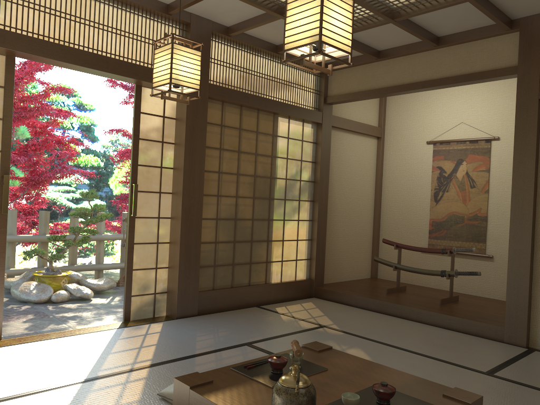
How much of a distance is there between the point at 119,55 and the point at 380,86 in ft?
9.61

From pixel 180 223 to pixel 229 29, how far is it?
81.7 inches

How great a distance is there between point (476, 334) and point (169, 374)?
301 centimetres

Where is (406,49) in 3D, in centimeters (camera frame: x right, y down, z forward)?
(150, -168, 514)

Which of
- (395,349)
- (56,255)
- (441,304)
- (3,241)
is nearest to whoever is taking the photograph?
(3,241)

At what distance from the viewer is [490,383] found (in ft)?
10.7

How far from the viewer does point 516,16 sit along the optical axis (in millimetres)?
4271

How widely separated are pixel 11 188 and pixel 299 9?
22.4 feet

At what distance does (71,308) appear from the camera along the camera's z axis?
521 centimetres

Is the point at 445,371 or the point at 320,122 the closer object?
the point at 445,371

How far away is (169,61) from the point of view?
281cm

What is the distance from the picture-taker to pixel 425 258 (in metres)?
6.42

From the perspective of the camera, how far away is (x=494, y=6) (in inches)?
160

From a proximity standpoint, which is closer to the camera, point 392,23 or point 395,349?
point 395,349

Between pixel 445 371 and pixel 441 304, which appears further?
pixel 441 304

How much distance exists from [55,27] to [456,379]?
408cm

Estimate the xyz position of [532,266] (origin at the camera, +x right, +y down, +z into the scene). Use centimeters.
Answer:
(236, 57, 420)

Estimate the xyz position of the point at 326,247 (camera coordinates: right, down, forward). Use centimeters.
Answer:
(76, 60, 624)

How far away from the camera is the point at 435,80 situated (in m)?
4.92

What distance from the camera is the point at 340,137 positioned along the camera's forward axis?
6.37 m

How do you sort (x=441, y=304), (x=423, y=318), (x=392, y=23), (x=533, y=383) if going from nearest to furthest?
(x=533, y=383), (x=392, y=23), (x=423, y=318), (x=441, y=304)

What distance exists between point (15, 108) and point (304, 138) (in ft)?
12.4

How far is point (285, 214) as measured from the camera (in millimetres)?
5702
